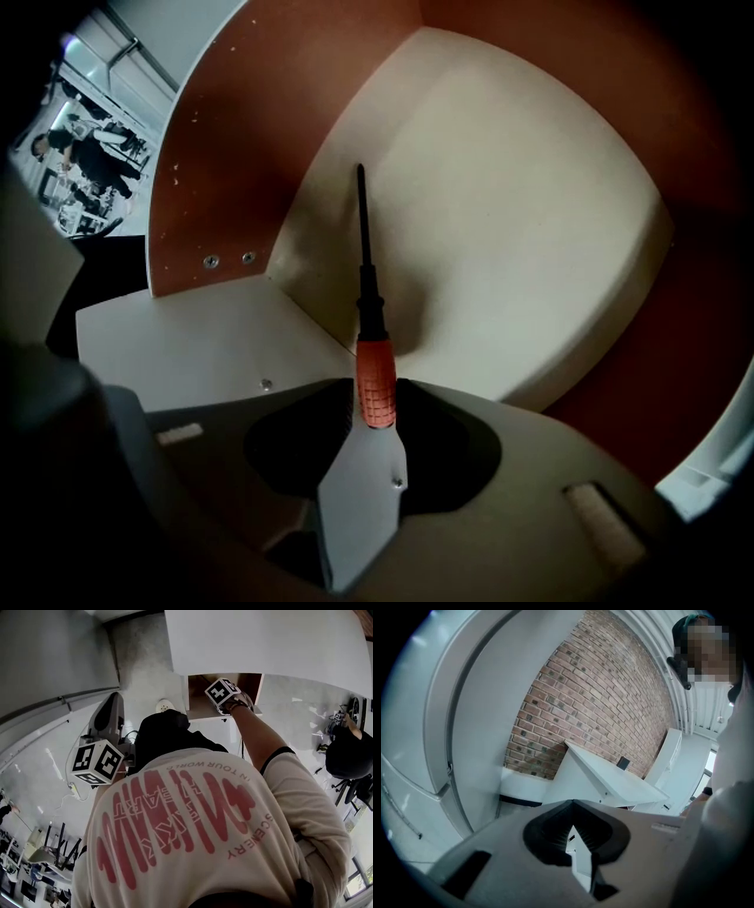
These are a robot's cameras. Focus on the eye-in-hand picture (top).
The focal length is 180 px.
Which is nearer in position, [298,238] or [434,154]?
[434,154]

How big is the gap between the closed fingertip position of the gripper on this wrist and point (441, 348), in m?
0.05

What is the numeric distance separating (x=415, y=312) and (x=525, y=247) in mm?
77

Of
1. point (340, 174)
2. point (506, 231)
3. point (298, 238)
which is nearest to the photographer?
point (506, 231)

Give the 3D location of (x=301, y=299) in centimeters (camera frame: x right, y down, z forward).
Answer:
(-6.3, 0.4, 14.4)

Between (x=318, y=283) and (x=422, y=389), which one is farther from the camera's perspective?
(x=318, y=283)

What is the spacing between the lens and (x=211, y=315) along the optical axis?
0.310ft

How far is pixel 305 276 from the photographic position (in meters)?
0.14

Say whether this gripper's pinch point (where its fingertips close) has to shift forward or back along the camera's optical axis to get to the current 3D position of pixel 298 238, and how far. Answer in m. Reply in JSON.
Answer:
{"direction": "forward", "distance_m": 0.027}

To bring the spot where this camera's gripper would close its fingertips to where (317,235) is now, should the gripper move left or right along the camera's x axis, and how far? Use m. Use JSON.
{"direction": "left", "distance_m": 0.037}

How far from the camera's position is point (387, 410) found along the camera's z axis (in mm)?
98

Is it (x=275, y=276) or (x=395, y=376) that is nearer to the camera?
(x=395, y=376)

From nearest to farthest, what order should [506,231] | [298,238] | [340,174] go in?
[506,231] < [340,174] < [298,238]

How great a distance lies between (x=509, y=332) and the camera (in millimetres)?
94

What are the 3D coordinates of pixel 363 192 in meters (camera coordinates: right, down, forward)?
(-0.008, -0.066, 0.105)

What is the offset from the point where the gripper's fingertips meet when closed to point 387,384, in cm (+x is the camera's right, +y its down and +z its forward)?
(1.3, 0.0, -1.0)

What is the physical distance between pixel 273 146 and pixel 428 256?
124mm

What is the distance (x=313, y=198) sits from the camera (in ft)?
0.40

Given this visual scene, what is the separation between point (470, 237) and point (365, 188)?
0.07 meters

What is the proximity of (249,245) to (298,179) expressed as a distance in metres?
0.07

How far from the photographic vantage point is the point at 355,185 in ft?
0.35

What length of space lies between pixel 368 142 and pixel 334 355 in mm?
155

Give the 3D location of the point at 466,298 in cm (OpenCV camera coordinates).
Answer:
(5.4, 0.2, 10.0)

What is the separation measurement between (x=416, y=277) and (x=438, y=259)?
17mm

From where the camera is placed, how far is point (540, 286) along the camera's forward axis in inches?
3.21

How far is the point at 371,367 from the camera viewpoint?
0.317 ft

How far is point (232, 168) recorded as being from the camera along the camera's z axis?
7.6 cm
